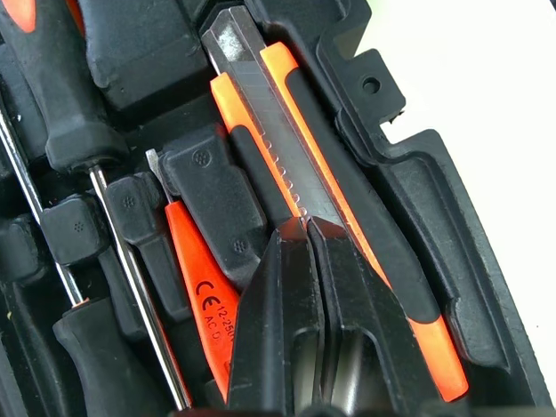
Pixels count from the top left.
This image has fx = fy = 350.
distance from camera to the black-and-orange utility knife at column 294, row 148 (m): 0.108
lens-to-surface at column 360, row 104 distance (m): 0.097
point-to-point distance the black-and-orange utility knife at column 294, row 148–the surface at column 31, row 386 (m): 0.107
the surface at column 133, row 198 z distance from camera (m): 0.105
